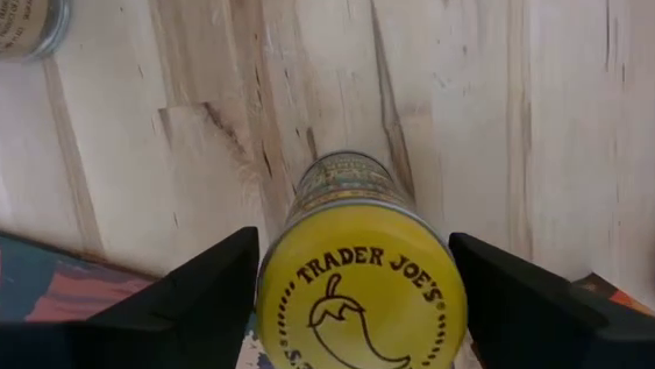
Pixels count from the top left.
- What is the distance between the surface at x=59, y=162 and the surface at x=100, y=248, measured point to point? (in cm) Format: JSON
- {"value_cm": 4.8}
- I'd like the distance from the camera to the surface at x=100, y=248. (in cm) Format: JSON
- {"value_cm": 19.5}
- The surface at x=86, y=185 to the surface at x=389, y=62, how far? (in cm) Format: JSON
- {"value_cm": 16.2}
